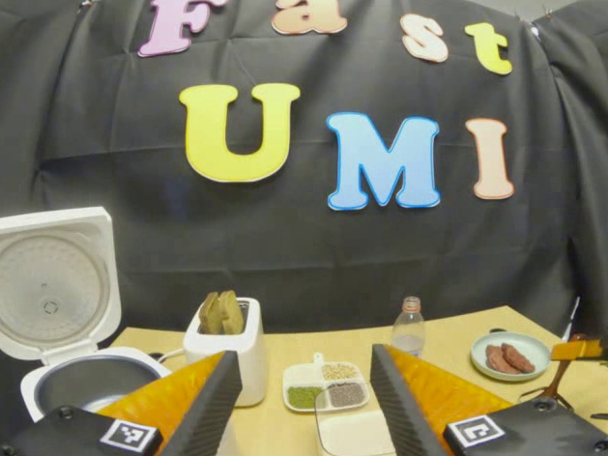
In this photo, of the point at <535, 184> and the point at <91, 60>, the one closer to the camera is the point at <91, 60>.
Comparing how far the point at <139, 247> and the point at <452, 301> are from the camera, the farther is the point at <452, 301>.
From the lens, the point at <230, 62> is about 82.9 cm away.
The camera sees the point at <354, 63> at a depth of 85.9 cm.
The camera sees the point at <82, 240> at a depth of 38.6 cm.
